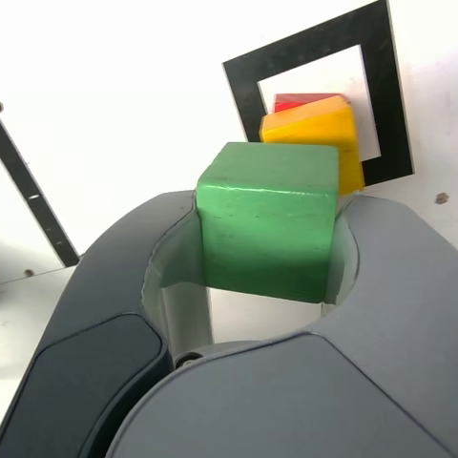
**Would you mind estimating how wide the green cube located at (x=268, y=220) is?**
1.5 in

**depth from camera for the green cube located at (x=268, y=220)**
4.0 in

